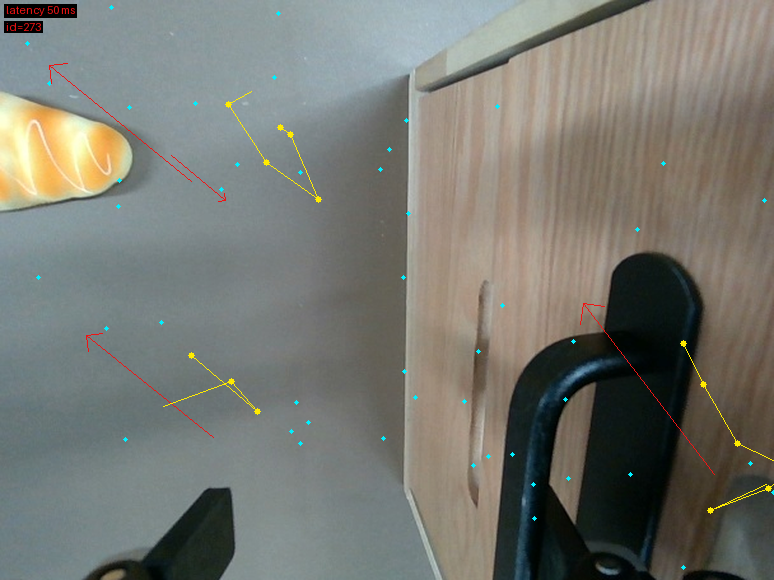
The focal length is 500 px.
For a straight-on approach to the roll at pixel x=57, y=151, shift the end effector 18.3 cm to the left and 12.2 cm up.
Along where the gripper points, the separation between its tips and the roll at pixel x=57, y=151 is 13.1 cm.
